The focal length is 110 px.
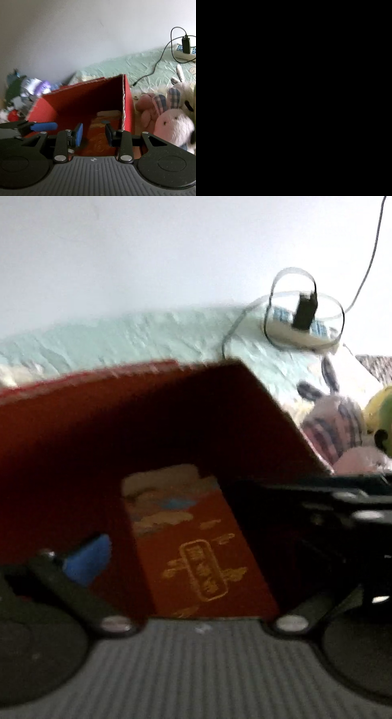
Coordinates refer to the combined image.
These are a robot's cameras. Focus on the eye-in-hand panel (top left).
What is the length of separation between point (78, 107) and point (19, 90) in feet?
1.779

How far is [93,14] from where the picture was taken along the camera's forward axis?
18.12 inches

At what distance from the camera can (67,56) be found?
2.208ft

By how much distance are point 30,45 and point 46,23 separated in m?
0.228

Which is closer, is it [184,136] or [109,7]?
[184,136]

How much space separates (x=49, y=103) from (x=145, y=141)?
38.3 cm

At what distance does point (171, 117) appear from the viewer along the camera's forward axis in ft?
0.547

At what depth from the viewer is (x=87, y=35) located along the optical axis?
1.829 ft

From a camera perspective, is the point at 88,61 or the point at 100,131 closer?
the point at 100,131

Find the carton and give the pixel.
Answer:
[106, 120]

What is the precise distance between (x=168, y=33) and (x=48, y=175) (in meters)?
0.682

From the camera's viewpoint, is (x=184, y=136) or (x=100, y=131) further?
(x=100, y=131)

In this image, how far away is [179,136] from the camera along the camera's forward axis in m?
0.136

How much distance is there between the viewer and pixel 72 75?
0.777 meters

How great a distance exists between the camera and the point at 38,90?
0.653 meters

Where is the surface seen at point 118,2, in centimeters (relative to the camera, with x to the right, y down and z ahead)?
(10.4, -46.4, 39.1)

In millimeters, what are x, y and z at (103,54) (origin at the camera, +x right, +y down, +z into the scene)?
(35, -253, 626)

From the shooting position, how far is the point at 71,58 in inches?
26.81

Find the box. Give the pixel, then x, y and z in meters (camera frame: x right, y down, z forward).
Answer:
[86, 96], at (-0.033, -0.004, 0.327)
